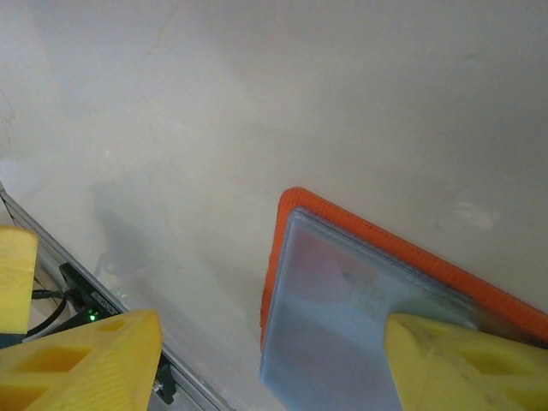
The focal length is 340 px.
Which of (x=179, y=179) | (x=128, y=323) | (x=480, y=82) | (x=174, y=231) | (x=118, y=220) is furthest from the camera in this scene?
(x=118, y=220)

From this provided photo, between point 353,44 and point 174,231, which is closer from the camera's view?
point 353,44

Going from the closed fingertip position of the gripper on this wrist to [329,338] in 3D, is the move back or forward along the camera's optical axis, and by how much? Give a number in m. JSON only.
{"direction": "forward", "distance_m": 0.020}

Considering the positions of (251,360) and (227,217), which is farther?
(251,360)

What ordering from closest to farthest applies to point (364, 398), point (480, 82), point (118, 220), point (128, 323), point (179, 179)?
point (480, 82) < point (128, 323) < point (364, 398) < point (179, 179) < point (118, 220)

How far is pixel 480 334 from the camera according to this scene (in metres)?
0.075

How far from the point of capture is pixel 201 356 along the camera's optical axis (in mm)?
225

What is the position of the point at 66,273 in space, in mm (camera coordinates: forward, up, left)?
(368, -75, 227)

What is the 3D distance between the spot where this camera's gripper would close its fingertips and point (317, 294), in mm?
21

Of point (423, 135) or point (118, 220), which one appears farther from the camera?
point (118, 220)

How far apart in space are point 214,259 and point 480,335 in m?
0.107

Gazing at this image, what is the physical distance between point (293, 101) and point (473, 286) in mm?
62

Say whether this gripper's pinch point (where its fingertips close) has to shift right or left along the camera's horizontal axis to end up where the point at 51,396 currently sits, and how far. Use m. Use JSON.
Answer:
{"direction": "left", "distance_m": 0.038}

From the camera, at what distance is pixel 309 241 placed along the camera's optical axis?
0.102m

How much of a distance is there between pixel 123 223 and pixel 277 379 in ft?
0.436

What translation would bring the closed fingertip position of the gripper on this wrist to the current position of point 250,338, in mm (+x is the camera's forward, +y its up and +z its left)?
(72, -32, 12)

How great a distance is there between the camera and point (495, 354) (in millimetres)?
71

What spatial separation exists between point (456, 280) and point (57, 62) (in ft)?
0.666

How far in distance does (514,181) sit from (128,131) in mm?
147

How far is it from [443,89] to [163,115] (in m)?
0.100

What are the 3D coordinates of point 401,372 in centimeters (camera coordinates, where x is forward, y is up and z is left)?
(9.0, -4.5, -3.5)

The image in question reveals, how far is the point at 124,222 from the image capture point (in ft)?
0.687

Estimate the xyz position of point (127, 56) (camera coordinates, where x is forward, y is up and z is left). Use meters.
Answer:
(0.129, 0.058, 0.056)

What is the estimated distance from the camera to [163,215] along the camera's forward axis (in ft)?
0.553

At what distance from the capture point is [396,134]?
0.074m

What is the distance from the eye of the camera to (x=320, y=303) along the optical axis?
0.110 meters

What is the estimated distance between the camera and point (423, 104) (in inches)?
2.66
